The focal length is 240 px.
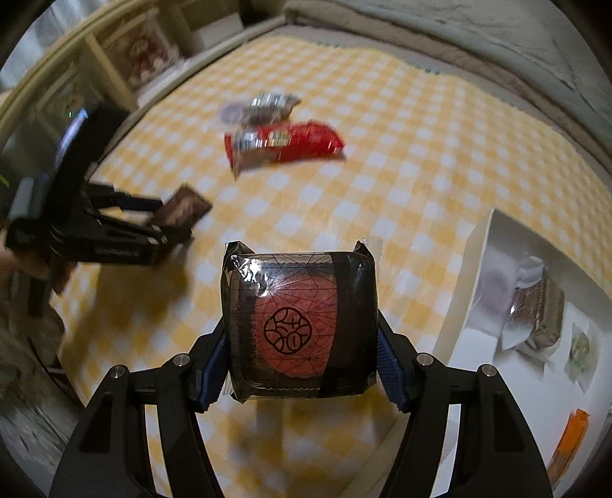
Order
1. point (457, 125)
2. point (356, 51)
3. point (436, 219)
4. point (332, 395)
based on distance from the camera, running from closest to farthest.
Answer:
point (332, 395)
point (436, 219)
point (457, 125)
point (356, 51)

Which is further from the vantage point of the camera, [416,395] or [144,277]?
[144,277]

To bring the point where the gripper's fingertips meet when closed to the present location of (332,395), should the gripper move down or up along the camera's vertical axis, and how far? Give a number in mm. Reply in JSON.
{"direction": "down", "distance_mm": 27}

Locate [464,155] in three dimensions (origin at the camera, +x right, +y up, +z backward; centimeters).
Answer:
(19.8, 11.7, -22.2)

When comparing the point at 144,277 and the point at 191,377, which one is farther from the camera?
the point at 144,277

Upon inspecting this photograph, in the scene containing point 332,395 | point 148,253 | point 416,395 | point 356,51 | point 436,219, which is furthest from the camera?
point 356,51

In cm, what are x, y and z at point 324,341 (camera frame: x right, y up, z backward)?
(0.8, -3.6, -9.1)

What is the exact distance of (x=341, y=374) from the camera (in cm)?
9.0

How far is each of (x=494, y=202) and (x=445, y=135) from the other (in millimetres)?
110

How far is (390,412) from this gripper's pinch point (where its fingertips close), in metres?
0.108

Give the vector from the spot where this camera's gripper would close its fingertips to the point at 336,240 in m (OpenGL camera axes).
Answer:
(0.027, 0.046, -0.074)

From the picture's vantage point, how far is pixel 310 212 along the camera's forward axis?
0.714 ft

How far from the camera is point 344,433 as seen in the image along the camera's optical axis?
13.9 centimetres

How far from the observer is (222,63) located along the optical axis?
1.252 feet

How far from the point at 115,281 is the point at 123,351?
0.278 feet

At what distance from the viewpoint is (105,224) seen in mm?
141

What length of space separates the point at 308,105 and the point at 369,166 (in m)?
0.142

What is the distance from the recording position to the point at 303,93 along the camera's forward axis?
0.303 m

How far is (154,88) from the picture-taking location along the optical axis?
394 millimetres

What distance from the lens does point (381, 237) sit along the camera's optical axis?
0.199 meters

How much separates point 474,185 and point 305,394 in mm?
260

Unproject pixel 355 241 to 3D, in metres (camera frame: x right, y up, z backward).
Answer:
(0.045, 0.008, -0.200)

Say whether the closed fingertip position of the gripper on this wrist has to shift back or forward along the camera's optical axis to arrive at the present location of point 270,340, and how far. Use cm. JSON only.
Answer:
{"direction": "back", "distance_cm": 3.9}

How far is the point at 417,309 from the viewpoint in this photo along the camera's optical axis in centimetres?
17.0

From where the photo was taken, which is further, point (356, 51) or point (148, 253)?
point (356, 51)

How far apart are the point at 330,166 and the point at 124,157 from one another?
364 mm

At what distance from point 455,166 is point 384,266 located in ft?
0.518
